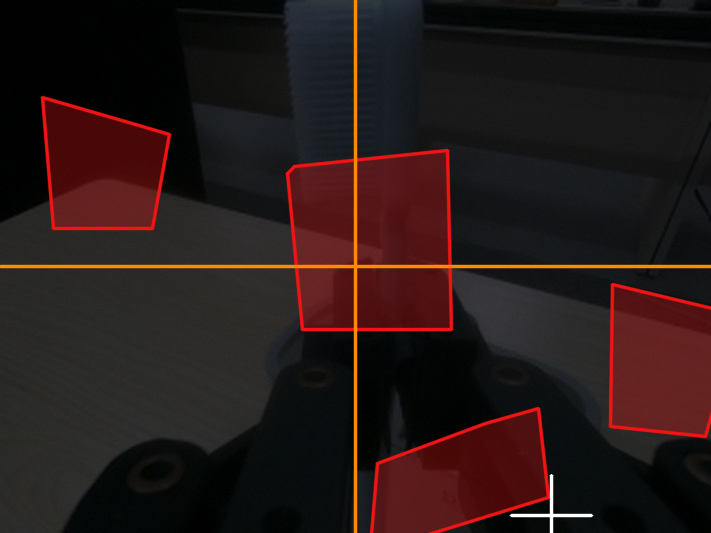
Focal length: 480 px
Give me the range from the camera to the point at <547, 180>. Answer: roughly 214.3 centimeters
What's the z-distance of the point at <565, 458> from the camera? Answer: roughly 5.4 centimeters
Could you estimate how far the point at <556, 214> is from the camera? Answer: roughly 190.6 centimeters
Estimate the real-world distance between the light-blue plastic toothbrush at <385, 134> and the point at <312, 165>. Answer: roughly 1.4 centimeters
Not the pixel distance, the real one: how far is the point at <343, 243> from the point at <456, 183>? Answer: roughly 171.2 centimeters
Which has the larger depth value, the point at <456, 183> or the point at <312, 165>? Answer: the point at <456, 183>
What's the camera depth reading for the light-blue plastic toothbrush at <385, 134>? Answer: roughly 7.9 centimeters
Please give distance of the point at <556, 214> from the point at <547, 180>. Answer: roughly 29.8 centimeters
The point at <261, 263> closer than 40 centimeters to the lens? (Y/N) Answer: N
